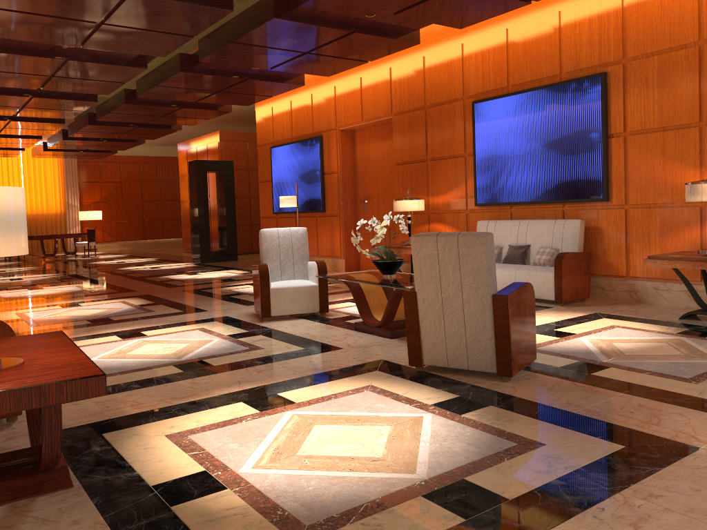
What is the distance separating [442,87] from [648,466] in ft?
23.5

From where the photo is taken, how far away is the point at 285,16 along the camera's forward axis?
6.82 m

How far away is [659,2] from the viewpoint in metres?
6.37

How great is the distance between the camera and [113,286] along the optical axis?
10.5m

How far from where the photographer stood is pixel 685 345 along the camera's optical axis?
470cm

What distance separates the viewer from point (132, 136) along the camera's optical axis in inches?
624

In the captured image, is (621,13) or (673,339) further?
(621,13)

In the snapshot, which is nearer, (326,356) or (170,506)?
(170,506)

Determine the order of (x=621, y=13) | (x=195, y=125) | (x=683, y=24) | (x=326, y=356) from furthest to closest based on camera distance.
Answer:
(x=195, y=125)
(x=621, y=13)
(x=683, y=24)
(x=326, y=356)

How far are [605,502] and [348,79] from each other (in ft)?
31.2

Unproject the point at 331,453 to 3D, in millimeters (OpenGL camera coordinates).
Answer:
(-105, -991, -2851)

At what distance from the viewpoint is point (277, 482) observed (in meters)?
2.56

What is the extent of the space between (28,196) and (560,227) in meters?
21.5

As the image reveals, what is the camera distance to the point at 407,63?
9569 mm

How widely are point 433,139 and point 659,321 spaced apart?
14.7 feet

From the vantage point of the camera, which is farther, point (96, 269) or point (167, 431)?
point (96, 269)

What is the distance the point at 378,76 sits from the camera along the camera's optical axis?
10181mm

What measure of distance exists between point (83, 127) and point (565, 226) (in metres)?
11.5

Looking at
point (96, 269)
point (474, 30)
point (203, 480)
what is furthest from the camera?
point (96, 269)

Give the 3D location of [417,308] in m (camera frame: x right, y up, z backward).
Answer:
(0.43, -0.46, -4.12)

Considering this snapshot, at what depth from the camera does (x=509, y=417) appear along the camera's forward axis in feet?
10.7

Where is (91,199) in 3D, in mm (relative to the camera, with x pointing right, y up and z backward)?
(-10358, 1612, -24185)

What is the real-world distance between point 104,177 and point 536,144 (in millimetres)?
20838
